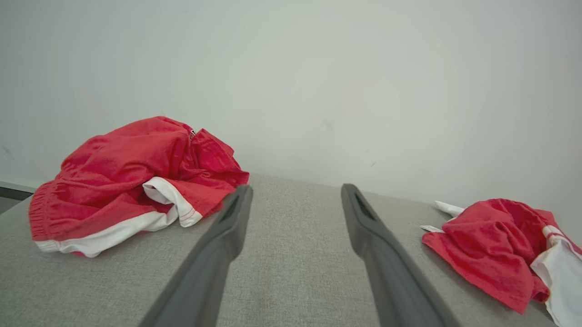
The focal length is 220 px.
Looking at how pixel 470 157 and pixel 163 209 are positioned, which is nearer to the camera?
pixel 163 209

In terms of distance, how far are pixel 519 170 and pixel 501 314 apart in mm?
671

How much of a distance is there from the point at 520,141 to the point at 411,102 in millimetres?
383

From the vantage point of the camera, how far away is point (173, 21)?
0.477m

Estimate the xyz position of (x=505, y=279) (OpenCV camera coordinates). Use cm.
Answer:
(24.2, 12.0, 23.7)

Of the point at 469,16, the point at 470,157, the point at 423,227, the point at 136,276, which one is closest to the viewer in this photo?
the point at 136,276

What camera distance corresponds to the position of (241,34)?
1.621 ft

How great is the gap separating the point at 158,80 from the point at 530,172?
1.119 m

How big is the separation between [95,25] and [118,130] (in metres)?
0.388

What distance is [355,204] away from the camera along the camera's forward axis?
3.55 inches

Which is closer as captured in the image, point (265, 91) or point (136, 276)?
point (136, 276)

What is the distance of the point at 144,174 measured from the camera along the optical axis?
228 mm

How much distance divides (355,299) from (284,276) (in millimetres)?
73

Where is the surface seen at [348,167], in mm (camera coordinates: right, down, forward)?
(169, -18, 649)

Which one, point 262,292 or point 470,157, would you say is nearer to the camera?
point 262,292

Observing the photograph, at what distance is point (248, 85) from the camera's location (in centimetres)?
54.1

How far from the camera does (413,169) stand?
658mm

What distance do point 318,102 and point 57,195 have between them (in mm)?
511

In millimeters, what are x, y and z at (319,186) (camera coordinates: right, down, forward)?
(57, 24, 438)

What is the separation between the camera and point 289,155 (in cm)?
62.5

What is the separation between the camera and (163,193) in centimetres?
22.7

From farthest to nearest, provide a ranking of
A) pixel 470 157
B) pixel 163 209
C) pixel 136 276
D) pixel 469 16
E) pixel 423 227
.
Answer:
pixel 470 157 → pixel 469 16 → pixel 423 227 → pixel 163 209 → pixel 136 276

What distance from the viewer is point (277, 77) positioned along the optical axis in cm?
53.6
